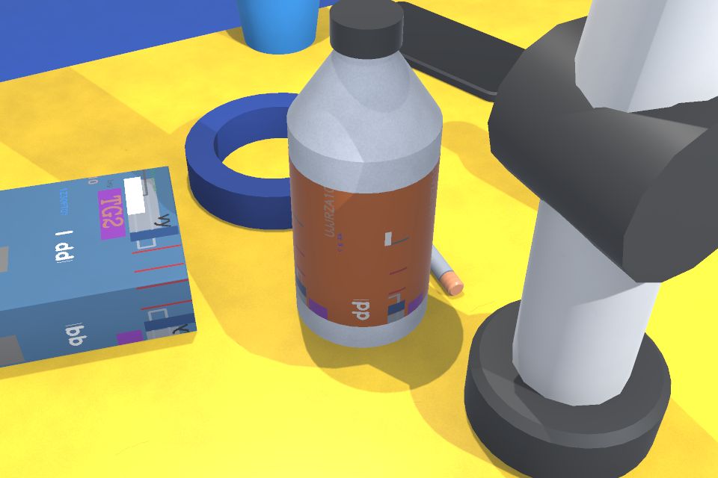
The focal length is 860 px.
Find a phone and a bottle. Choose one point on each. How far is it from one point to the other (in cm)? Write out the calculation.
Phone: at (455, 52), depth ~ 63.6 cm
Bottle: at (363, 182), depth ~ 36.0 cm
Gap across the image ~ 13.4 cm
Depth gap = 63.6 - 36.0 = 27.6 cm
Straight-line distance = sqrt(gap across the image**2 + depth gap**2) = sqrt(13.4**2 + 27.6**2) = 30.7 cm
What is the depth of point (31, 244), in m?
0.426
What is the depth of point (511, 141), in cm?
30.5
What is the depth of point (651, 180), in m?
0.258
